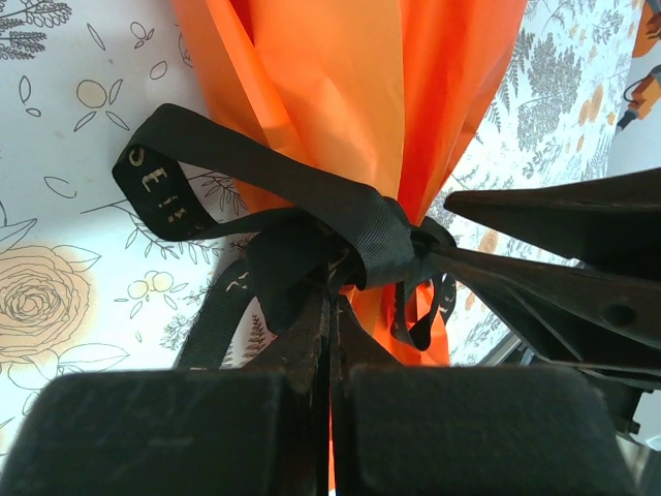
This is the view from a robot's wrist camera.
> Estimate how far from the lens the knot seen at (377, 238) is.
roughly 132mm
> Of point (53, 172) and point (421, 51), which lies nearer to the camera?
point (53, 172)
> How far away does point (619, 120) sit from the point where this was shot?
roughly 652mm
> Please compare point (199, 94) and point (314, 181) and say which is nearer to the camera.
point (314, 181)
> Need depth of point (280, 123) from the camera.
roughly 145mm
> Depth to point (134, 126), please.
roughly 151mm
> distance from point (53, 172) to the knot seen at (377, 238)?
roughly 112mm
